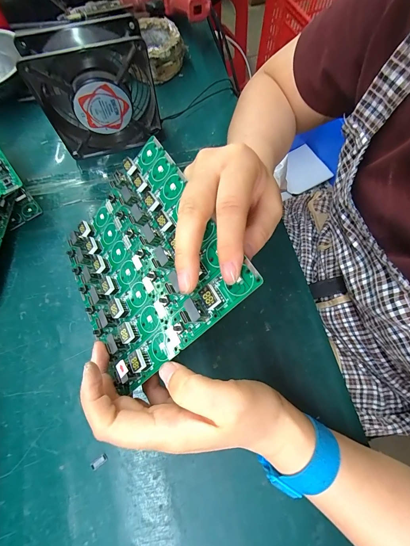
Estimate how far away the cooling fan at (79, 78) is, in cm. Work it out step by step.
Opposite edges: (75, 22), (100, 154)
True size ≈ 15.2 cm
Size in the image = √((100 − 75)² + (154 − 22)²) = 134 px
Focal length ≈ 270 px
Depth = focal length × true size ÷ size in the image = 270 × 15.2 ÷ 134 = 30.6 cm
